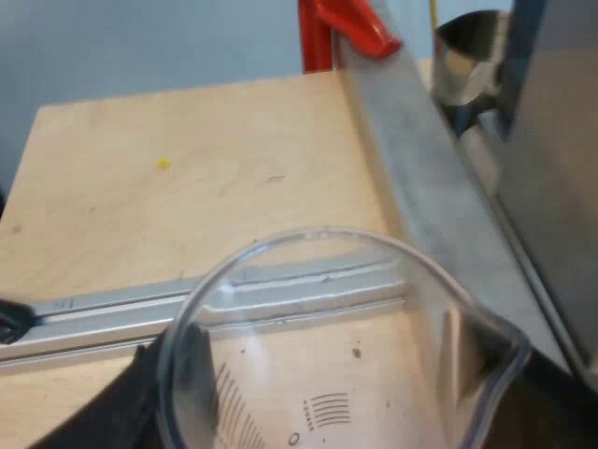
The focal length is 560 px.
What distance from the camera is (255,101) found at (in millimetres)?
534

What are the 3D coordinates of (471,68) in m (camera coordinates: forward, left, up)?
(0.368, -0.106, 0.110)

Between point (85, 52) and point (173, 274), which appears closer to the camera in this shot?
point (173, 274)

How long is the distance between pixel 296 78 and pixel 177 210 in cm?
20.1

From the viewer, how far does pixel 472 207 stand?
1.135ft

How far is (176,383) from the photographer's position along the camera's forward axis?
0.315 ft

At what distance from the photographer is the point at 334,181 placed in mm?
449

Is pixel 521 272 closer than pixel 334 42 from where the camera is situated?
Yes

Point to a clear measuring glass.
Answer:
(336,309)

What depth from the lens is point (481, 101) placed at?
14.48 inches

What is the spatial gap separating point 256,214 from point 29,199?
0.187 meters

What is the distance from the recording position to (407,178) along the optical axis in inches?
14.54

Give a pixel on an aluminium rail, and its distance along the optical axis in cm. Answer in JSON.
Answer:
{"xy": [140, 313], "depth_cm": 34.0}

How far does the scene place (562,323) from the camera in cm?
26.8

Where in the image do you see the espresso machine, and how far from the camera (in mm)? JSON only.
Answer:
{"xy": [551, 187], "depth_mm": 260}

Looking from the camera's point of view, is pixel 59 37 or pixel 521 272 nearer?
pixel 521 272

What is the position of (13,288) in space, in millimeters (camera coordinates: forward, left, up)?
(393, 202, -34)

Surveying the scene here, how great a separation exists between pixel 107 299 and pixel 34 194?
0.494ft

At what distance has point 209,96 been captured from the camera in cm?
54.5

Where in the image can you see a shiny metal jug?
[467, 56]

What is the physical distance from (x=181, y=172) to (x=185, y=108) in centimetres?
9.3

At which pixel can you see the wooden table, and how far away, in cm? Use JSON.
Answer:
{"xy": [187, 178], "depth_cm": 46.3}
